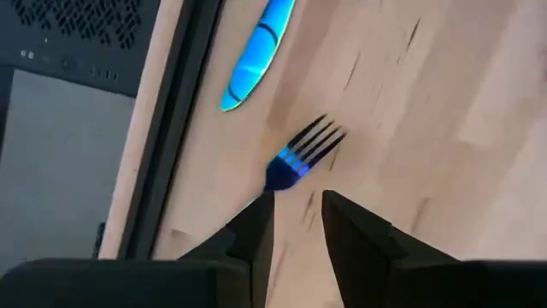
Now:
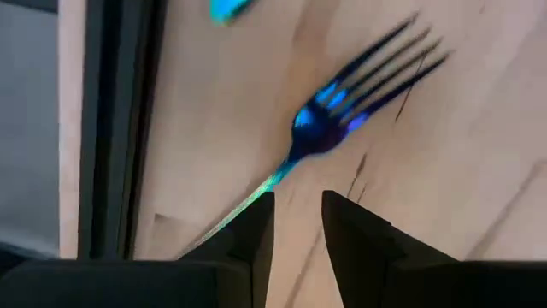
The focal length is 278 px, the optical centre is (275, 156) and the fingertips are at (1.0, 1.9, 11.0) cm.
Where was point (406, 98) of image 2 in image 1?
[334, 159]
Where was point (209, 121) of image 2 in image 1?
[214, 167]
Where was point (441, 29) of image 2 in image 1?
[341, 120]
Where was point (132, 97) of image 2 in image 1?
[171, 151]
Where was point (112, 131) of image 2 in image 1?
[158, 168]
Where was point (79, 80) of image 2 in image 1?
[144, 140]
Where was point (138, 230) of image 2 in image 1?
[158, 243]
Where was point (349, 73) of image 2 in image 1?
[298, 141]
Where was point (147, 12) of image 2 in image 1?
[185, 109]
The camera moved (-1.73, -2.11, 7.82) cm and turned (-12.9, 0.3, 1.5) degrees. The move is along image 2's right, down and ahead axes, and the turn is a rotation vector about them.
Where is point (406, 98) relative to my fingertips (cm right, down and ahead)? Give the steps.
Match in image 1: (334, 159)
Lens distortion: small
With the camera's turn undone = (334, 159) rotated by (12.9, -0.3, -1.5) degrees = (333, 94)
Disparity in x = 333 - 406 = -73 px
Pixels from centre = 333 - 275 = 58 px
Depth = (focal length × move right - pixels from centre × move ahead) / disparity = (278 × (-1.73) - 58 × 7.82) / (-73) = (-480.94 - 453.56) / (-73) = -934.5 / (-73) = 12.8 cm
Right of the camera = (x - centre x) × depth / focal length = (406 - 275) × 12.8 / 278 = 6.0 cm
Down from the camera = (y - centre y) × depth / focal length = (98 - 156) × 12.8 / 278 = -2.7 cm
Offset = (right, down, depth) - fingertips = (6.0, -2.7, 12.8) - (1.0, 1.9, 11.0) = (5.0, -4.6, 1.8) cm
Would closing now pinch that exact spot? no
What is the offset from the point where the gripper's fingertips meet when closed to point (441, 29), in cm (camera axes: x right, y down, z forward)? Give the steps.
Match in image 1: (341, 120)
Lens distortion: small
With the camera's turn undone = (341, 120) rotated by (12.9, -0.3, -1.5) degrees = (341, 52)
Disparity in x = 341 - 441 = -100 px
Pixels from centre = 341 - 275 = 66 px
Depth = (focal length × move right - pixels from centre × move ahead) / disparity = (278 × (-1.73) - 66 × 7.82) / (-100) = (-480.94 - 516.12) / (-100) = -997.06 / (-100) = 10.0 cm
Right of the camera = (x - centre x) × depth / focal length = (441 - 275) × 10.0 / 278 = 6.0 cm
Down from the camera = (y - centre y) × depth / focal length = (29 - 156) × 10.0 / 278 = -4.6 cm
Offset = (right, down, depth) - fingertips = (6.0, -4.6, 10.0) - (1.0, 1.9, 11.0) = (5.0, -6.5, -1.0) cm
Would closing now pinch that exact spot? no
